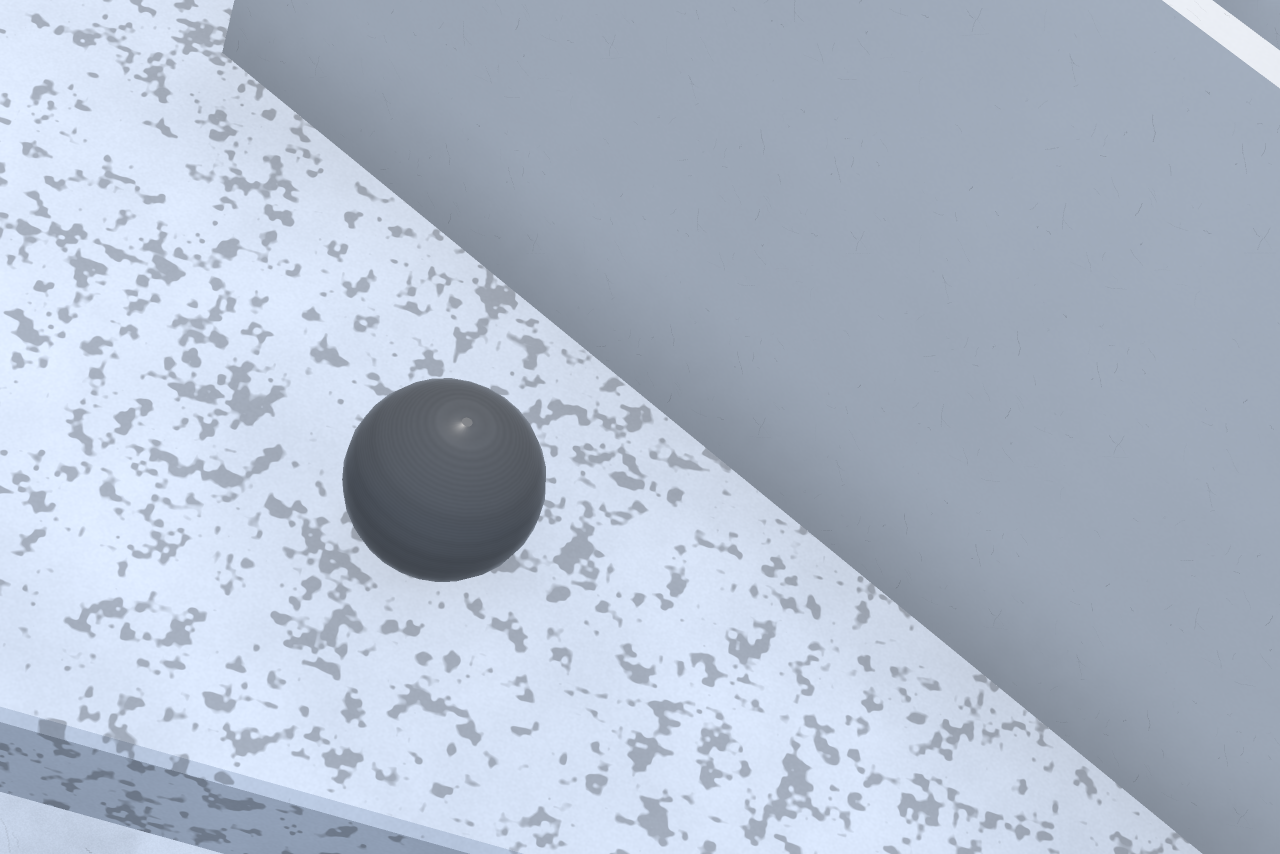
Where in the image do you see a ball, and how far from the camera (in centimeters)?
(444, 480), 55.3 centimeters

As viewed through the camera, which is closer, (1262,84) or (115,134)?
(1262,84)

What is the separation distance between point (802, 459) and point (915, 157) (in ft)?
0.293

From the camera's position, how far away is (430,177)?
0.627 m

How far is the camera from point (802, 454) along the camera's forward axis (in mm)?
603

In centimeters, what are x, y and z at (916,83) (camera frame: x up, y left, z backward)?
(6.2, -5.0, -52.5)

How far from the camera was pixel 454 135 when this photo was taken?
24.18 inches

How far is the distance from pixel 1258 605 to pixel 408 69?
8.13 inches

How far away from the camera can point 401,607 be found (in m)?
0.577

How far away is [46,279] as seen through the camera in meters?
0.600

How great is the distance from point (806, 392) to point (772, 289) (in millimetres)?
24

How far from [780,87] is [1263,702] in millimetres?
149

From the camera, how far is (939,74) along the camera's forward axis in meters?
0.521

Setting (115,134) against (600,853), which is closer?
(600,853)

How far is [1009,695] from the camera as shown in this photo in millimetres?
605

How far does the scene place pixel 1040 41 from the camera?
19.78 inches

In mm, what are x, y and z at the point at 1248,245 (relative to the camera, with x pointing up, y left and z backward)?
(31, -104, -499)

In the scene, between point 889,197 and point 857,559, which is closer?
point 889,197
